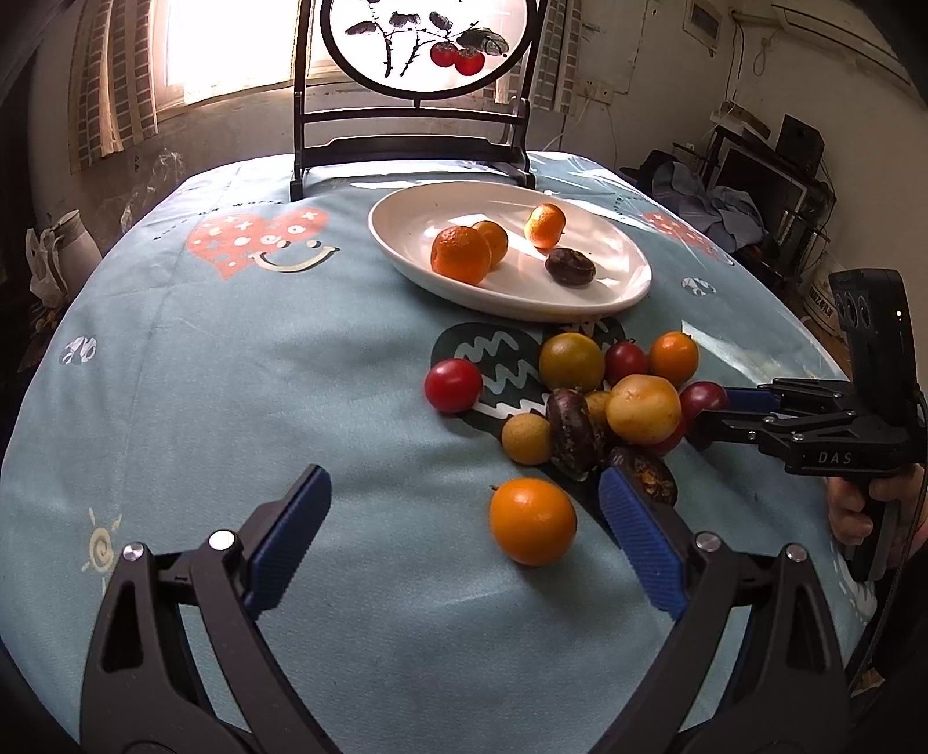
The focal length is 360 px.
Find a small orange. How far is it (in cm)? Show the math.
Pixel: (546, 223)
Opposite edges: (528, 218), (562, 234)
Size in pixels = sqrt((562 - 528)^2 + (234 - 218)^2) = 38 px
Physical size ≈ 3.4 cm
Distance = focal length * physical size / size in pixels = 360 * 3.4 / 38 = 32.2 cm
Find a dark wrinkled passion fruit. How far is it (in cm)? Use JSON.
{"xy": [565, 265], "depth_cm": 26.9}
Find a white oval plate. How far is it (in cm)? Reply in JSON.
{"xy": [407, 218], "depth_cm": 32.4}
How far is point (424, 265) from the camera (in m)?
0.28
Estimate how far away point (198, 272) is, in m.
0.24
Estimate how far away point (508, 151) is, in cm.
50.6
